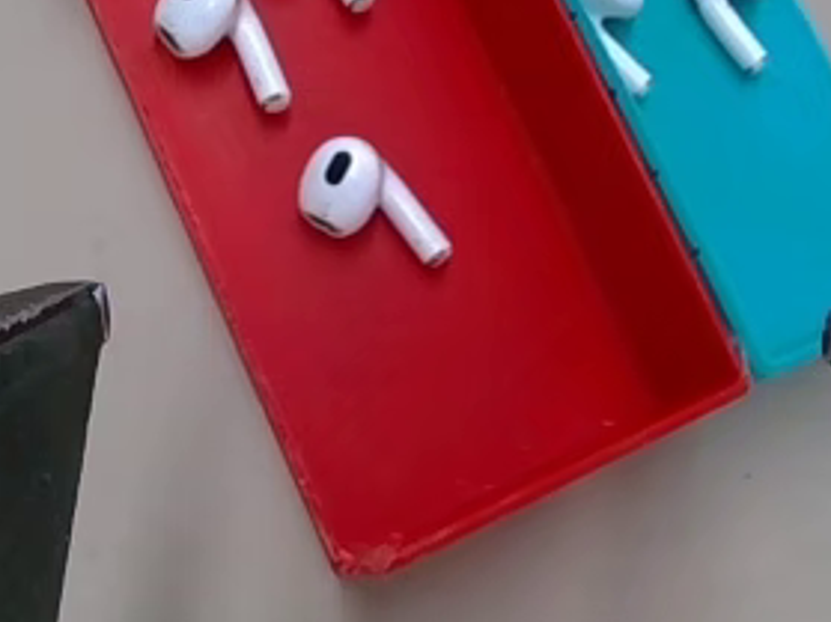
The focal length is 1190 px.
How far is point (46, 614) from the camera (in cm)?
8.7
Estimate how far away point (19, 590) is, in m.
0.079
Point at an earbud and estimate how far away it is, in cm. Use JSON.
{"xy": [349, 183], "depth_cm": 21.4}
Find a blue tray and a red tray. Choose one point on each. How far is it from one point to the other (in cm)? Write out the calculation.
Blue tray: at (793, 212), depth: about 24.7 cm
Red tray: at (436, 400), depth: about 21.6 cm
Difference across the image: about 8.4 cm
Depth difference = 24.7 - 21.6 = 3.1 cm
Distance = sqrt(difference across the image^2 + depth difference^2) = sqrt(8.4^2 + 3.1^2) = 9.0 cm
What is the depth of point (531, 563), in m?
0.213
